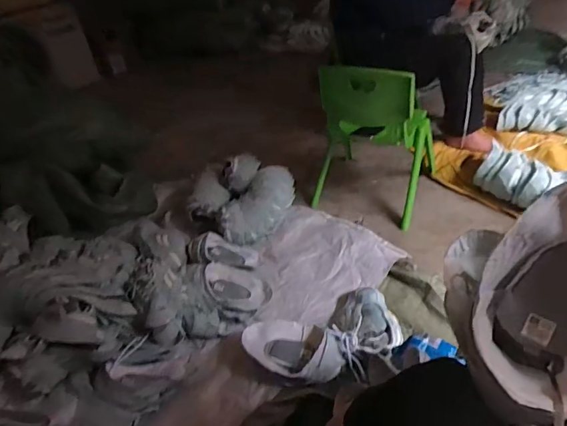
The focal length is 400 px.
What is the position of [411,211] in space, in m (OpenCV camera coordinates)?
(0.452, -0.004, 1.412)

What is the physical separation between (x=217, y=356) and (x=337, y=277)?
42.8 cm

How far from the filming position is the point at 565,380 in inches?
16.33

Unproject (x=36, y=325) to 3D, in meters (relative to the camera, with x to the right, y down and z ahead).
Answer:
(-0.544, 0.248, 0.884)

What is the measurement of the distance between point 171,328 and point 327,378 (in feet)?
1.40

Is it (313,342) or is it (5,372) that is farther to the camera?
(313,342)

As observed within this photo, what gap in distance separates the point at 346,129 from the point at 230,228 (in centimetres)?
51.2

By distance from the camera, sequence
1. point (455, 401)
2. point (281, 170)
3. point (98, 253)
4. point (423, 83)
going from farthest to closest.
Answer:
point (423, 83)
point (281, 170)
point (98, 253)
point (455, 401)

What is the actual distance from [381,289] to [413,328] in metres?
0.16

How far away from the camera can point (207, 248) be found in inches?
51.05

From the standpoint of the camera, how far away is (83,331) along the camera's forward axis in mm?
880

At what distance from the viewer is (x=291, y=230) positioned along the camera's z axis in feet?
4.63

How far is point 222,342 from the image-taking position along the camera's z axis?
1.10 meters

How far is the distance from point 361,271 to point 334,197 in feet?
1.23

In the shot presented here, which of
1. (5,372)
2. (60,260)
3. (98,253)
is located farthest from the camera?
(98,253)

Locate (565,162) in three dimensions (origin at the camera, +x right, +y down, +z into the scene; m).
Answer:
(1.083, -0.193, 1.538)

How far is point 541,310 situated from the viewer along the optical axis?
0.43 m

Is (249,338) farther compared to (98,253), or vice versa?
(98,253)

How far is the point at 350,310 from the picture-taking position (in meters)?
1.05

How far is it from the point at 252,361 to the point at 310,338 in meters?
0.16

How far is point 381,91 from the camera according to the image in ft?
3.90

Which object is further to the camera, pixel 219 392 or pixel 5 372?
pixel 219 392

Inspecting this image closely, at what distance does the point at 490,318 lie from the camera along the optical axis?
1.509ft
